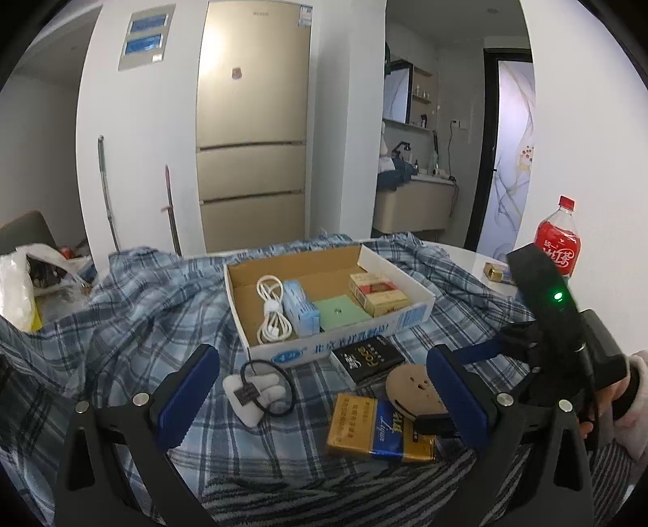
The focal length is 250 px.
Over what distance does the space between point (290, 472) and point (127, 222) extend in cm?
175.9

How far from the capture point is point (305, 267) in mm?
410

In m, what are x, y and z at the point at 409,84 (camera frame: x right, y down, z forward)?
(0.738, -1.633, 1.601)

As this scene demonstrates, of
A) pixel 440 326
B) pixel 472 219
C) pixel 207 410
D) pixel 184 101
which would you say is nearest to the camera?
pixel 207 410

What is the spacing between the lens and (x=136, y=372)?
19.5cm

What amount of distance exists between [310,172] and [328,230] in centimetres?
47.0

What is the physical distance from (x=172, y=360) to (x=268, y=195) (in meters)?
1.037

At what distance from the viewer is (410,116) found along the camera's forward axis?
5.764 feet

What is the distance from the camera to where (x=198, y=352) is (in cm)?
9.0

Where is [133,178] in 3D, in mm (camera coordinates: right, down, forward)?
(-1204, -600, 1153)

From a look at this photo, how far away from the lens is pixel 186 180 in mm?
1329

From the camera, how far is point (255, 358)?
0.702ft

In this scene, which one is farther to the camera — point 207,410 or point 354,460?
point 207,410

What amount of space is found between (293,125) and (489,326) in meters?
1.130

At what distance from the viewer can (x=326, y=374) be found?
0.779ft

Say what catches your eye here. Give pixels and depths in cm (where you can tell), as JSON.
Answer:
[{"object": "small gold box", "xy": [494, 272], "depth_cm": 43.5}, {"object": "blue tissue pack", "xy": [300, 306], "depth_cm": 26.4}, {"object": "white cable", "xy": [273, 310]}, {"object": "black hair tie", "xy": [253, 391]}, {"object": "cardboard box", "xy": [405, 320], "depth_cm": 29.1}, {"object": "black packet", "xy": [367, 357], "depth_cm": 23.5}]

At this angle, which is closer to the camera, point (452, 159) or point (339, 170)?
point (339, 170)

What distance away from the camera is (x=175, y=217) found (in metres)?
1.394
